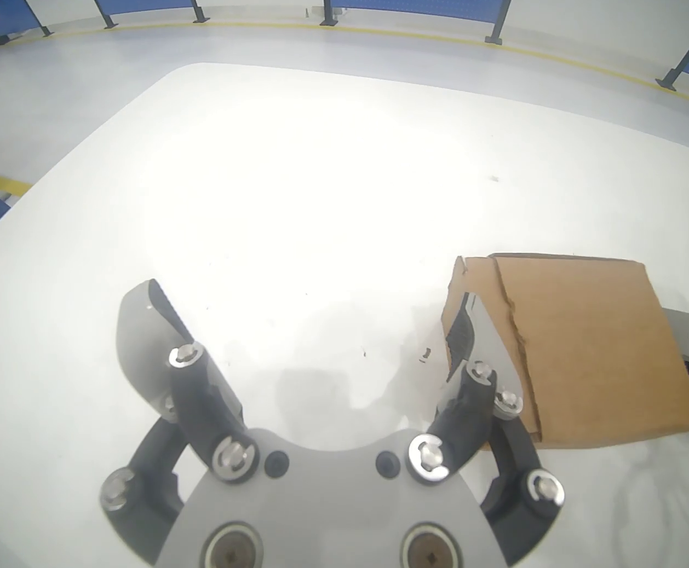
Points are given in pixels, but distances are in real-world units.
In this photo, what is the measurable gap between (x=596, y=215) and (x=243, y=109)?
0.434m

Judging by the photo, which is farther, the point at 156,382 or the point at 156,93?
the point at 156,93

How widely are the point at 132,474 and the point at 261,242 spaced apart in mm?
196

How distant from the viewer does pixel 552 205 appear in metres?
0.257

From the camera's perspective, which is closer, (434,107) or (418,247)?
(418,247)

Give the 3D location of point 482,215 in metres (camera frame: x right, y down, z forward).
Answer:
(0.132, -0.066, 0.251)

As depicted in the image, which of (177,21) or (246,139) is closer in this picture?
(246,139)

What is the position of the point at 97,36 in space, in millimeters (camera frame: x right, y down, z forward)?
(-2986, -3008, 2669)

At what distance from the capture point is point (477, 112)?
0.336m

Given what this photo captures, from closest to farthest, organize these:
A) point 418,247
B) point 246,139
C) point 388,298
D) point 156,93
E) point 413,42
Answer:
point 388,298, point 418,247, point 246,139, point 156,93, point 413,42

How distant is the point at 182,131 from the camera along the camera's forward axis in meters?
0.323

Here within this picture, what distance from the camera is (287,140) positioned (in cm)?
31.0

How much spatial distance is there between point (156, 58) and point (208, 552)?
3368 millimetres

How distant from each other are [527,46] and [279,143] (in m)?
3.043

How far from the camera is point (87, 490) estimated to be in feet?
0.463

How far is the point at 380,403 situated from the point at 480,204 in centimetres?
21.0

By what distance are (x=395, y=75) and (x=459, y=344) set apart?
7.656ft

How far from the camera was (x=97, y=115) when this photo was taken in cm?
164.2

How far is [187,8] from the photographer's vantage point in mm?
2542

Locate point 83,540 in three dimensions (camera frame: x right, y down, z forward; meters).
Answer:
(-0.154, 0.152, 0.128)

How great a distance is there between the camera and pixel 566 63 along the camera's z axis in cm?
197.8

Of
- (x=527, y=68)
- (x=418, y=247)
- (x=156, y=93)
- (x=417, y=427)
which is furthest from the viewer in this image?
(x=527, y=68)

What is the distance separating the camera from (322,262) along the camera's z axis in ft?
0.739
